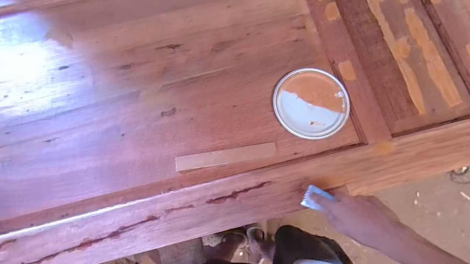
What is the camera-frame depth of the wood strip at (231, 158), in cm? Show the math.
Edge pixels: (175, 165), (276, 148)
Actual size across the view ≈ 23.5 cm
Apparent size = √((276 - 175)² + (165 - 148)²) = 102 px
Focal length ≈ 230 px
Distance = focal length × actual size / apparent size = 230 × 23.5 / 102 = 53.0 cm
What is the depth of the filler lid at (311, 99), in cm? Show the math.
Edge pixels: (272, 104), (350, 104)
Actual size across the view ≈ 18.7 cm
Apparent size = 350 - 272 = 78 px
Distance = focal length × actual size / apparent size = 230 × 18.7 / 78 = 55.1 cm
